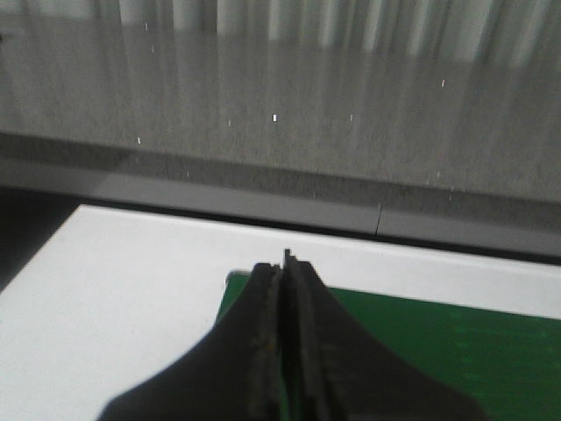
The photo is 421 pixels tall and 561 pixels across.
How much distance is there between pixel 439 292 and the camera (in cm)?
51.2

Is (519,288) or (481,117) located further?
(481,117)

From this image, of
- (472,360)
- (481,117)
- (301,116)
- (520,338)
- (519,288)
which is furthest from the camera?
(481,117)

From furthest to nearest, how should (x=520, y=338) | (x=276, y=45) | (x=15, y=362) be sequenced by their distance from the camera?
(x=276, y=45) > (x=15, y=362) > (x=520, y=338)

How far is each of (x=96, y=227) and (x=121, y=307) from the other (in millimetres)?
156

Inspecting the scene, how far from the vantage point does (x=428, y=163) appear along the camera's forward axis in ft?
1.896

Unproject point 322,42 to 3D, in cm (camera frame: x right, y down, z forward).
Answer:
(10.0, -36.4, 105.7)

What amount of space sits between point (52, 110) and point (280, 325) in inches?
25.45

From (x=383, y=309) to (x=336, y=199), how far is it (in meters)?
0.199

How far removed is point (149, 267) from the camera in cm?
51.1

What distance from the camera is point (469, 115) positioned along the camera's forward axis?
2.435ft

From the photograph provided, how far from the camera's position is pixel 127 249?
21.12 inches

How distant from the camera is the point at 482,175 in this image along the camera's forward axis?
559 mm

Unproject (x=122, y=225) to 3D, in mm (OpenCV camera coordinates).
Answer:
(-213, 47, 578)

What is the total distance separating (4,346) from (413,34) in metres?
0.981

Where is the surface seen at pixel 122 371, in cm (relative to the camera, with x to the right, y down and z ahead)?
(-14.4, 16.4, 39.3)

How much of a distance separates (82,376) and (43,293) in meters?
0.125

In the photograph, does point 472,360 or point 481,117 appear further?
point 481,117

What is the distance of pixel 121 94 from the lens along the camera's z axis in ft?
2.333

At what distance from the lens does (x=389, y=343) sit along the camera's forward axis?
35.6 cm

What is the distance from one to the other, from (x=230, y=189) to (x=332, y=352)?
1.663 feet

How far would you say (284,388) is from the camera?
103 millimetres

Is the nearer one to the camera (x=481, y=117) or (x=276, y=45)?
(x=481, y=117)
